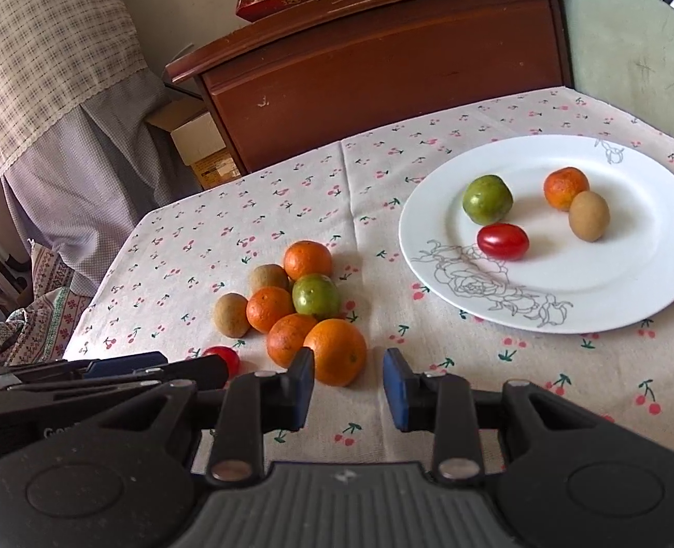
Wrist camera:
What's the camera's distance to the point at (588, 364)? About 14.4 cm
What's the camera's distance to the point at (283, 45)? About 37.8 cm
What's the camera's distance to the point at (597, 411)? About 12.6 cm
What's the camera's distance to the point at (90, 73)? About 47.8 cm
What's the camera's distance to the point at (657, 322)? About 14.0 cm
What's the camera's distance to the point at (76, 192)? About 53.4 cm
